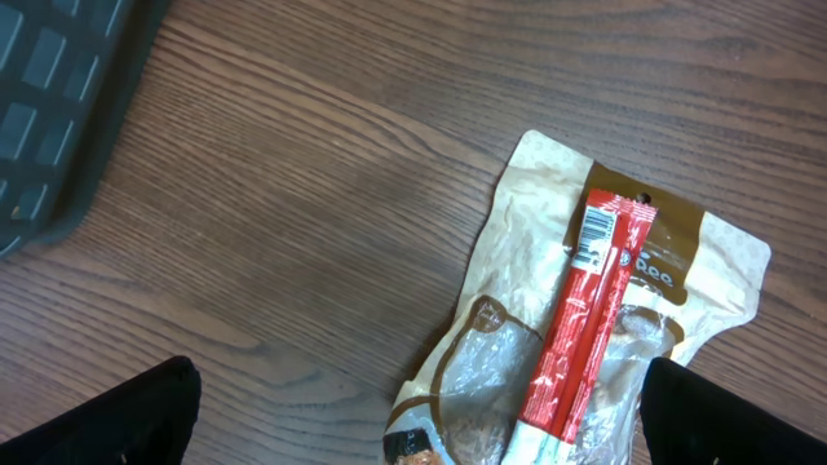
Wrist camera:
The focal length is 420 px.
If you read the photo like a line of Hebrew text, does the packet seen at (690, 297) come after or before the middle?

Before

Would someone who claims the packet seen at (690, 297) lies left of the image centre be mistaken?

Yes

